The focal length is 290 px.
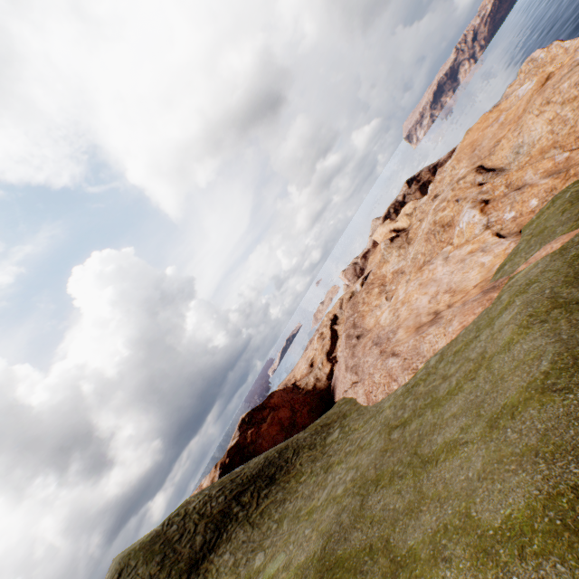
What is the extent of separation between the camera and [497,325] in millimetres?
11516

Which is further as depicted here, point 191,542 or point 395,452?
point 191,542

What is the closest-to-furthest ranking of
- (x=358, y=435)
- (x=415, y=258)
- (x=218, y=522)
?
(x=358, y=435), (x=218, y=522), (x=415, y=258)

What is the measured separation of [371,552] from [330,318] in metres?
56.0

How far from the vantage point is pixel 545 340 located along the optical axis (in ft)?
25.8

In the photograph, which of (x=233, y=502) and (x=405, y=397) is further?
(x=233, y=502)

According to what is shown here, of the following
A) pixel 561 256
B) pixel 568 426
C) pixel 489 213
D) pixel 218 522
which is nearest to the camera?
pixel 568 426

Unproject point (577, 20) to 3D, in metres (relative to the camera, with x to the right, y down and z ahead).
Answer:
(59.91, -55.96, 60.19)

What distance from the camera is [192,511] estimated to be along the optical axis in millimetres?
21828

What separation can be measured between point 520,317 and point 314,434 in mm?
18992

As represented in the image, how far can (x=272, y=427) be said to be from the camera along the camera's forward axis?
37125 mm

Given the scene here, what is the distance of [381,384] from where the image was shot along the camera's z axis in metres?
20.5

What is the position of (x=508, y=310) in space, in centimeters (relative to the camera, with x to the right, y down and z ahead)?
(850, 82, 1122)

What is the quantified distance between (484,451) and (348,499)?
6.66m

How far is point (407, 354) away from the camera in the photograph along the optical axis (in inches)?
734

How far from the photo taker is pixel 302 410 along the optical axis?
40469 mm

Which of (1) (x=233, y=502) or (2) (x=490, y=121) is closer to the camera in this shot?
(1) (x=233, y=502)

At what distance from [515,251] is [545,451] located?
48.4 ft

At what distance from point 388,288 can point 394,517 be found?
32.1m

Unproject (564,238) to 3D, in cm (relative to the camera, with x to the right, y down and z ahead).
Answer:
(1143, -212, 1202)

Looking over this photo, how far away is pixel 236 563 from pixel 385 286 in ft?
108

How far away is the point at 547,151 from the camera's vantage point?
21484 mm

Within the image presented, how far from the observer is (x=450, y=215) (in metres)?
26.7
